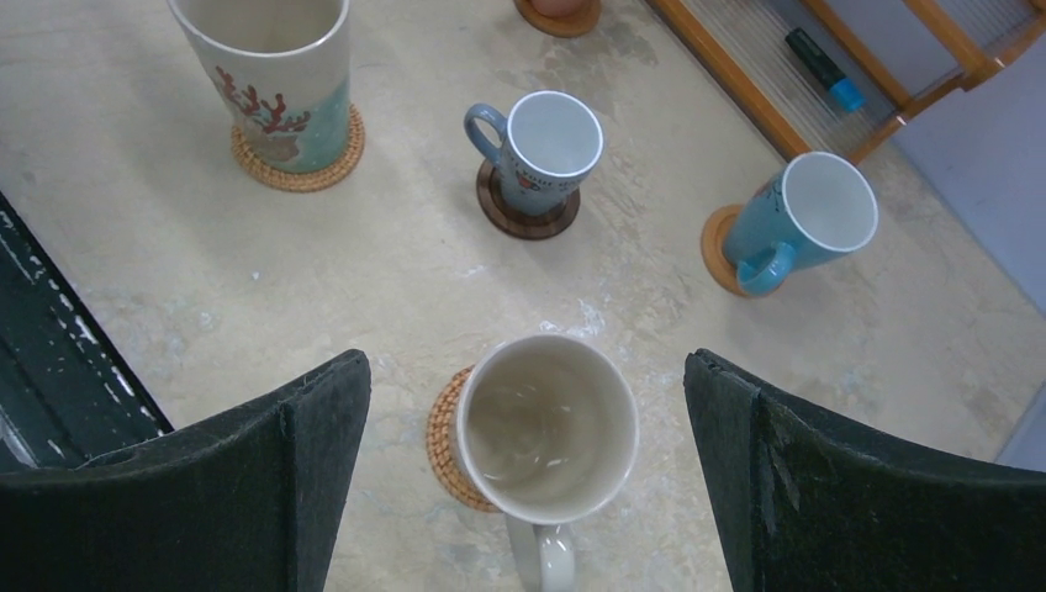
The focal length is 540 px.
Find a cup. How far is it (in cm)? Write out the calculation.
Pixel: (547, 153)
Endpoints: (518, 103), (570, 194)
Span in pixels = sqrt((570 - 518)^2 + (194 - 103)^2) = 105 px
True span: about 7.2 cm
Depth = focal length * true span / span in pixels = 540 * 7.2 / 105 = 37.0 cm
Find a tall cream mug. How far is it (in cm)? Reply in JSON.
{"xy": [547, 422], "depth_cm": 37.9}
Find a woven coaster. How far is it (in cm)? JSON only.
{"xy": [571, 25], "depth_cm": 51.3}
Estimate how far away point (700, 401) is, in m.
0.14
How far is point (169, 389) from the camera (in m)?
0.35
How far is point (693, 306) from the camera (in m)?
0.47
